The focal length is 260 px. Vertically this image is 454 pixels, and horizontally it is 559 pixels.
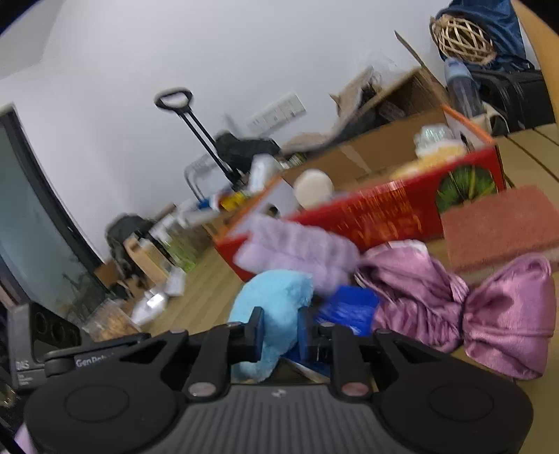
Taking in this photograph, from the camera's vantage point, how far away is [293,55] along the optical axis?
76.6 centimetres

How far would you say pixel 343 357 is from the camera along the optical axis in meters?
0.073

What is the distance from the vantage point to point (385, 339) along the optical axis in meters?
0.084

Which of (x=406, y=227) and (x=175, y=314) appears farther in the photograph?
(x=175, y=314)

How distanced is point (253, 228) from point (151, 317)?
14.87 inches

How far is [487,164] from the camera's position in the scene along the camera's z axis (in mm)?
142

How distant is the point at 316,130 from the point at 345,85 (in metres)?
0.225

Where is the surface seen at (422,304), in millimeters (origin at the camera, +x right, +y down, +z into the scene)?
(77, 28, 124)

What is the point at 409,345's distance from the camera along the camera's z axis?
3.06 inches

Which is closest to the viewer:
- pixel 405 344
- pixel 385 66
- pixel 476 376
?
pixel 476 376

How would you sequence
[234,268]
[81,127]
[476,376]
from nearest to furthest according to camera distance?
[476,376], [234,268], [81,127]

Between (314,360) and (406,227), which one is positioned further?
(406,227)

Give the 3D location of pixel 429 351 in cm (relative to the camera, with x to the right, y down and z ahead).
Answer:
(5.0, 3.3, 7.2)

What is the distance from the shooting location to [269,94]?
35.60 inches

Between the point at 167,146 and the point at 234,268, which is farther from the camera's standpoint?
the point at 167,146

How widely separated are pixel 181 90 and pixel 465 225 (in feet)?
3.411

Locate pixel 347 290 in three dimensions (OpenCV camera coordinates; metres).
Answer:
(0.051, 0.028, 0.192)

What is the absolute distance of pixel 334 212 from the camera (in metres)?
0.227

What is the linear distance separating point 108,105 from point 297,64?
124.6 cm

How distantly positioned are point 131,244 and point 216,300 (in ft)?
1.211

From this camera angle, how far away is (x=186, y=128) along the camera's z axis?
113.3 cm

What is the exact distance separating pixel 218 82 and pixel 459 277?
1165mm

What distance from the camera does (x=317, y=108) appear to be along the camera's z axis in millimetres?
878
